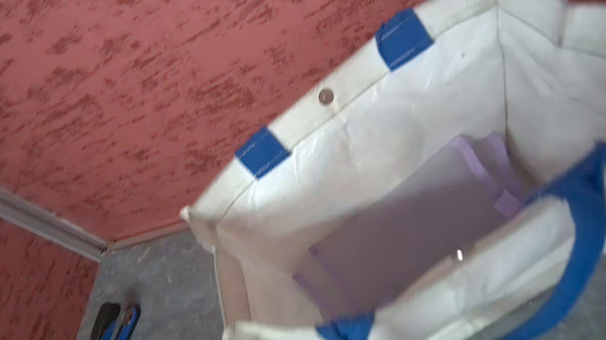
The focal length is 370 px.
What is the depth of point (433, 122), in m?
0.347
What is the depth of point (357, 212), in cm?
41.3
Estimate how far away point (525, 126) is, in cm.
33.9
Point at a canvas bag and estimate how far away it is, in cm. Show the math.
Pixel: (573, 77)
Endpoints: (357, 52), (572, 304)
Size in pixels = √((572 − 357)² + (304 − 52)²) = 331 px
Physical size ≈ 24.2 cm
Distance = focal length × physical size / size in pixels = 370 × 24.2 / 331 = 27.1 cm
